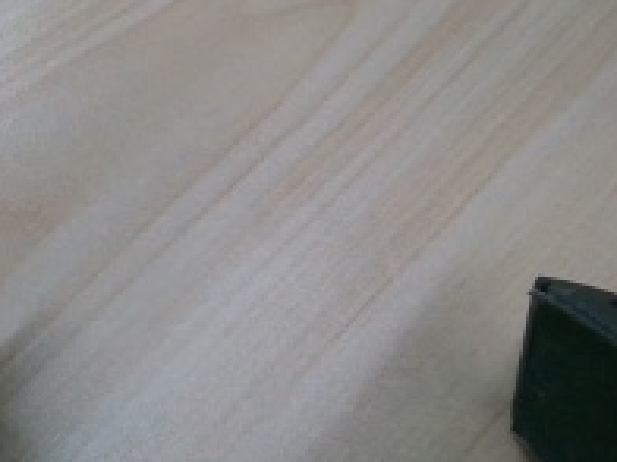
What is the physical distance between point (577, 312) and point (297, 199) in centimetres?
5.4

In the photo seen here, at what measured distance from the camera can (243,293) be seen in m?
0.11

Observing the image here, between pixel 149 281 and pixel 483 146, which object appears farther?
pixel 483 146

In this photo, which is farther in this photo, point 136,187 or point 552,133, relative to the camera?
point 552,133

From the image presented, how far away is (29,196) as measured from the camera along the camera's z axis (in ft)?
0.39

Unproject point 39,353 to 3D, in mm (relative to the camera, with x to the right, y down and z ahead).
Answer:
(-43, 20, 103)

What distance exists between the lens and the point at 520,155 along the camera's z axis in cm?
13.9

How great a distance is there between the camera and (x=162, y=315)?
0.360 feet

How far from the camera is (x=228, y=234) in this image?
0.393ft

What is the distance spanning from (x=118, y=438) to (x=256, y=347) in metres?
0.03

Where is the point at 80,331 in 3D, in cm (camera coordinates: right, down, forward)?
(-3.7, 1.6, 10.6)

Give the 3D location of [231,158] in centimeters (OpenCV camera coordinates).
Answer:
(-1.5, -1.3, 12.9)

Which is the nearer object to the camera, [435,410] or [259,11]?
[435,410]

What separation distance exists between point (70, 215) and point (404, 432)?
0.218 feet

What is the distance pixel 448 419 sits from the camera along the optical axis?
10.9 centimetres

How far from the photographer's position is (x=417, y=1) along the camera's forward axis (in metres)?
0.16

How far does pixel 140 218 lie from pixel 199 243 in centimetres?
1.2

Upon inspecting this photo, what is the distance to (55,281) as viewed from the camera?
110mm

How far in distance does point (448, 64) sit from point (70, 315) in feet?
0.30

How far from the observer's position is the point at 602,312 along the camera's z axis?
0.284 ft

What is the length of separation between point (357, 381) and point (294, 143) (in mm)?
48

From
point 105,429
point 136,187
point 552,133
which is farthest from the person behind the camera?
point 552,133

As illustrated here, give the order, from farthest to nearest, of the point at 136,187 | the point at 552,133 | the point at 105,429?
the point at 552,133, the point at 136,187, the point at 105,429
